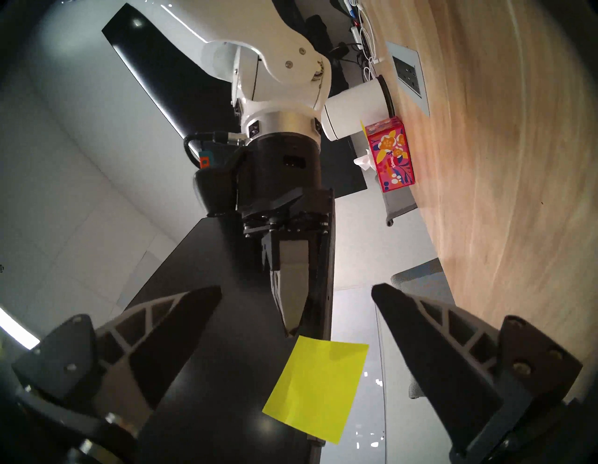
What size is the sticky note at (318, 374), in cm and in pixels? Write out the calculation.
Physical span: about 7.5 cm
Edge pixels: (299, 429), (330, 341)
Apparent span = sqrt((330 - 299)^2 + (429 - 341)^2) = 93 px
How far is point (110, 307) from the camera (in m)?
1.664
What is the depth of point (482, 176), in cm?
25.1
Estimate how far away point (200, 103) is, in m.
1.236
